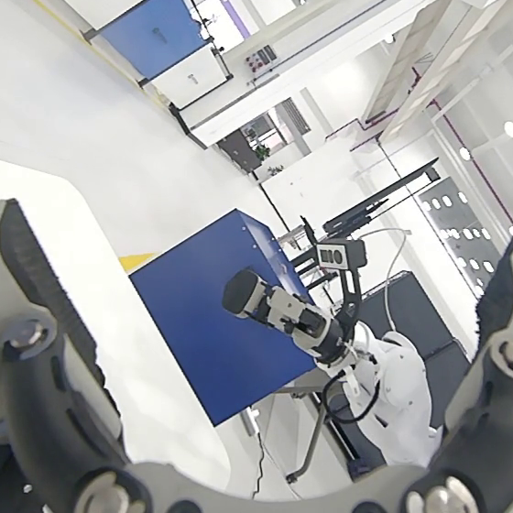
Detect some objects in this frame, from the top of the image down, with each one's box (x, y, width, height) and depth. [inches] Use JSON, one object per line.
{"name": "white partition panel", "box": [151, 47, 76, 61], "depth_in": 202.9}
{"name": "blue box", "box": [130, 211, 184, 214], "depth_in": 38.8}
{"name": "black white humanoid robot", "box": [223, 241, 219, 225], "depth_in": 20.3}

